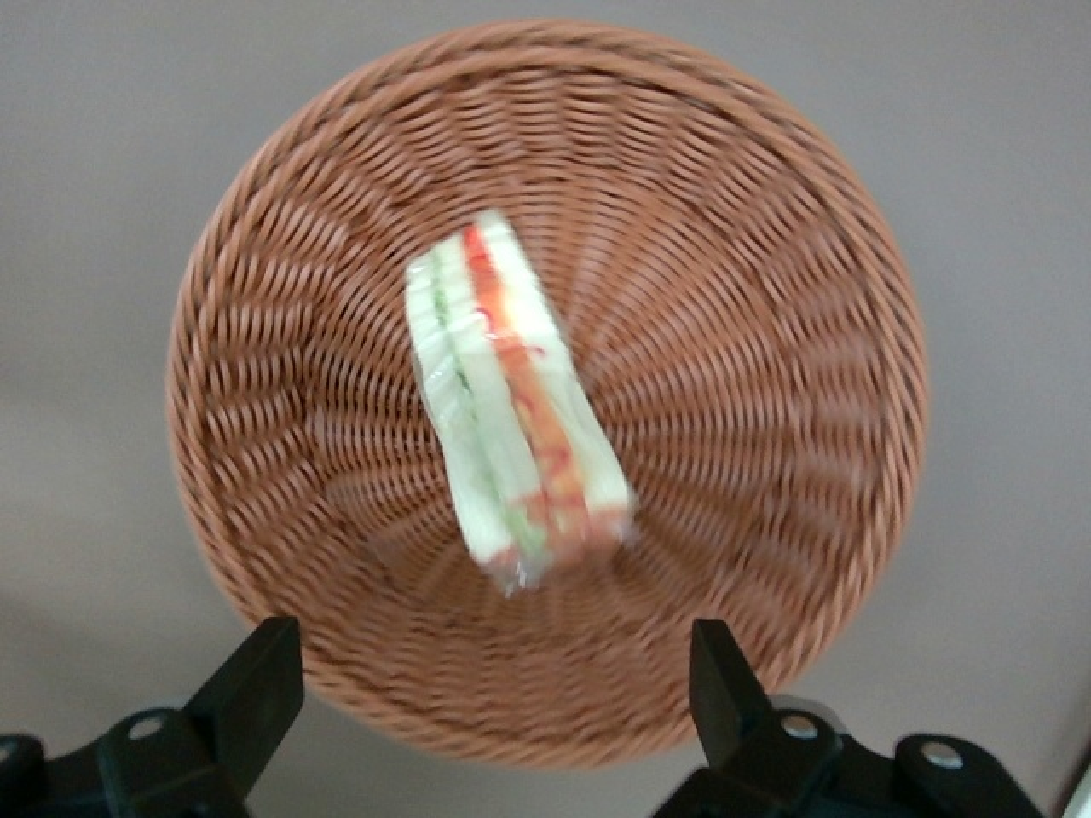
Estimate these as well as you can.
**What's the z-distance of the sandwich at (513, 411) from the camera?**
The distance from the camera to the sandwich at (513, 411) is 198 mm.

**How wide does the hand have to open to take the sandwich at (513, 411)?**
The width across the sandwich at (513, 411) works out to 48 mm.

